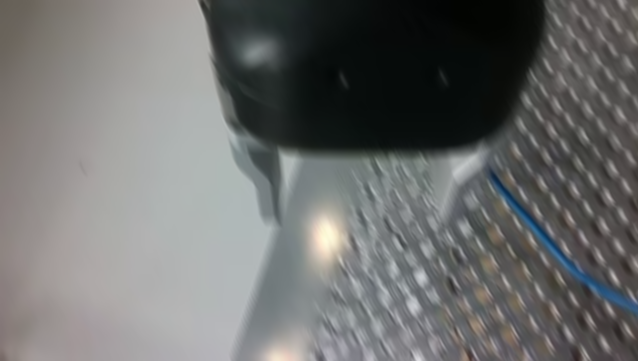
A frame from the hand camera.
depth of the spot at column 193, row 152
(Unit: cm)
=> The range from the camera to the spot at column 193, row 152 is 120 cm.
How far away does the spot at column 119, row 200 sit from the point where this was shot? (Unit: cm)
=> The spot at column 119, row 200 sits 121 cm from the camera.
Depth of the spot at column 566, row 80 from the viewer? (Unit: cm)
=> The camera sees the spot at column 566, row 80 at a depth of 33 cm.
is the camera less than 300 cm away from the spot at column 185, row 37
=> yes
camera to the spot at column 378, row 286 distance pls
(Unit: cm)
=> The spot at column 378, row 286 is at a depth of 31 cm.
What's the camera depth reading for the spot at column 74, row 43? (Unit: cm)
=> The camera sees the spot at column 74, row 43 at a depth of 143 cm.
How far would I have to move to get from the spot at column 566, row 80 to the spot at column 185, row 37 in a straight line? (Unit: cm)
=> Between the spot at column 566, row 80 and the spot at column 185, row 37, the distance is 122 cm.
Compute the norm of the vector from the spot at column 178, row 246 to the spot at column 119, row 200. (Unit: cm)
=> The direct distance between the spot at column 178, row 246 and the spot at column 119, row 200 works out to 22 cm.
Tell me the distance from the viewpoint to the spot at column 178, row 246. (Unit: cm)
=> The spot at column 178, row 246 lies at roughly 114 cm from the camera.
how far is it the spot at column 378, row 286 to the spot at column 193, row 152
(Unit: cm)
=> The estimated distance from the spot at column 193, row 152 to the spot at column 378, row 286 is 98 cm.
